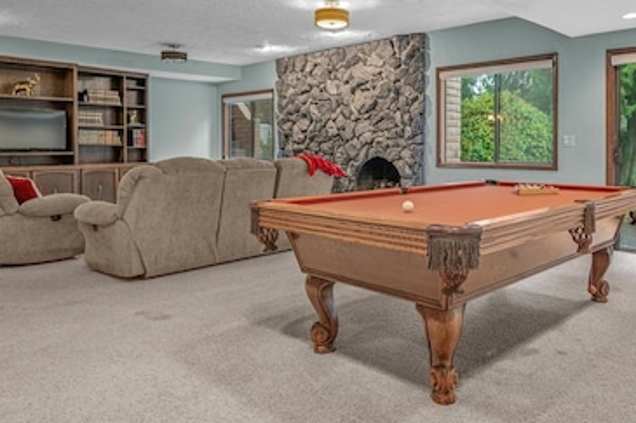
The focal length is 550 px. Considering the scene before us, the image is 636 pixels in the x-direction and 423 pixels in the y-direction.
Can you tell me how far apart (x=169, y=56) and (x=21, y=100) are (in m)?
2.22

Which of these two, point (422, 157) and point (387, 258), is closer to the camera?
point (387, 258)

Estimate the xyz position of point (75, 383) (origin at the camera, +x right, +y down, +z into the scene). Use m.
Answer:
(-1.05, 0.76, 2.61)

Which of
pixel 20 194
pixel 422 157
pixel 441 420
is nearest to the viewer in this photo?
pixel 441 420

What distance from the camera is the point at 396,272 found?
2370mm

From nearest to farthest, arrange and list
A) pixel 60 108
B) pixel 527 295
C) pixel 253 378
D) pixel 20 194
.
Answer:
1. pixel 253 378
2. pixel 527 295
3. pixel 20 194
4. pixel 60 108

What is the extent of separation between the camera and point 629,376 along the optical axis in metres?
2.40

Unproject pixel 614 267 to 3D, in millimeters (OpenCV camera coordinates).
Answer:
(2610, 492, 4608)

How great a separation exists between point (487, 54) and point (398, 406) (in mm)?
4964

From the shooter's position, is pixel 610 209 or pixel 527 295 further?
pixel 527 295

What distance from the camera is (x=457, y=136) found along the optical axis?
6750mm

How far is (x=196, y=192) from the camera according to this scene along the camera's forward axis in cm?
461

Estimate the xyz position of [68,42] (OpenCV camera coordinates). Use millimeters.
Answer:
(-3462, -2395, 8169)

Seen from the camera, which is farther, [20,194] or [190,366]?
[20,194]

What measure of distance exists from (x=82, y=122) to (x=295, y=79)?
329cm

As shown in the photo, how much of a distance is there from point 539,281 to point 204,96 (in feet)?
25.7

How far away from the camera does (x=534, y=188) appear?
11.6 feet

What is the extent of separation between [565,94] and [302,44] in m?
3.79

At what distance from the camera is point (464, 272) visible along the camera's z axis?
196 cm

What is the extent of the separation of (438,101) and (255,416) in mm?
5226

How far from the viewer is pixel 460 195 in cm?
351

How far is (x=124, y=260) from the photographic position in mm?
4495

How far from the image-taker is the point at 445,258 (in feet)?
6.28
